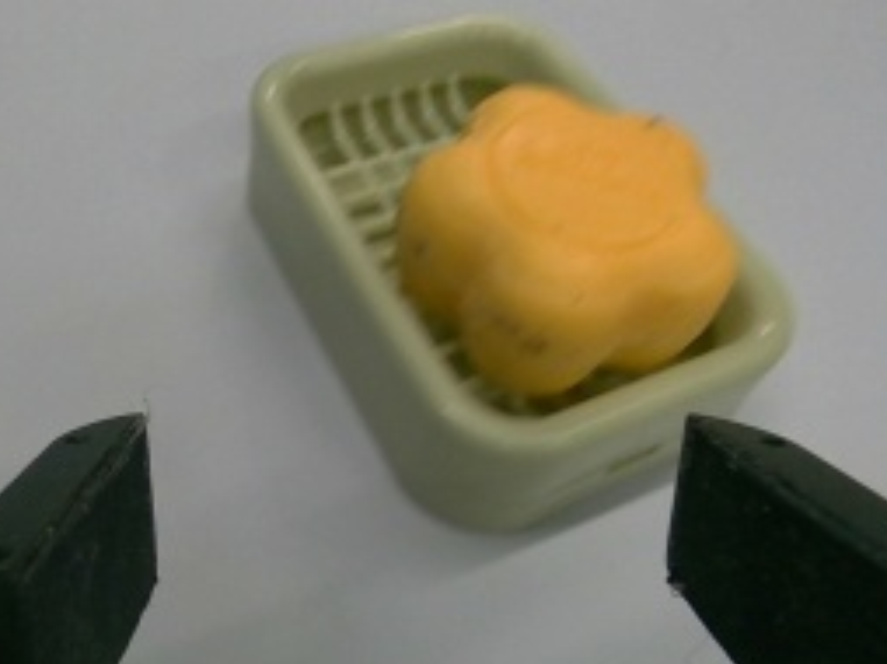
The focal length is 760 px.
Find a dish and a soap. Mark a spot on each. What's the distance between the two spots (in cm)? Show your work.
Dish: pixel (466, 435), depth ≈ 14.0 cm
Soap: pixel (560, 239), depth ≈ 14.8 cm
Difference in the image plane ≈ 4.3 cm
Depth difference = 14.8 - 14.0 = 0.8 cm
Distance = sqrt(difference in the image plane^2 + depth difference^2) = sqrt(4.3^2 + 0.8^2) = 4.4 cm
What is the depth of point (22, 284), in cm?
18.8
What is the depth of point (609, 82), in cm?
24.2
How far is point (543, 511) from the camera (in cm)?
15.9
